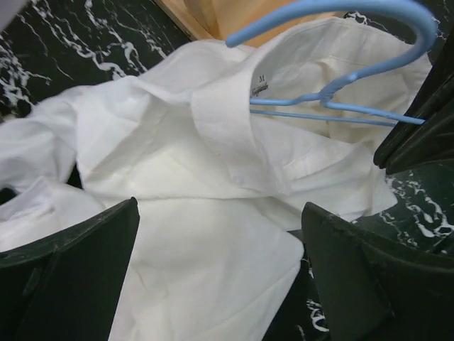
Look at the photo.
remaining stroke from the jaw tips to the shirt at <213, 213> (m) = 0.06
